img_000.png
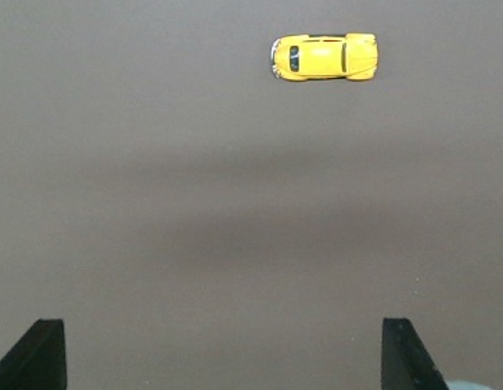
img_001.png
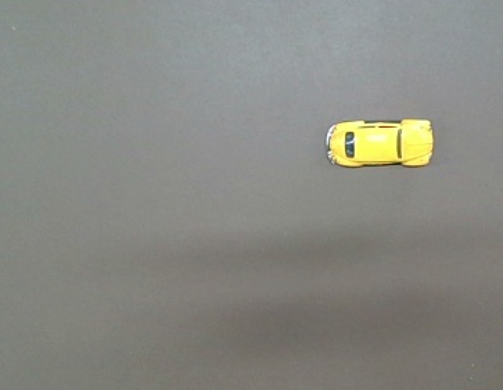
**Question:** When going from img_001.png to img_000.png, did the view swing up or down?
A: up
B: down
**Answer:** B

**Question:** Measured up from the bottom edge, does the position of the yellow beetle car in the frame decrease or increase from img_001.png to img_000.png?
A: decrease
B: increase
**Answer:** B

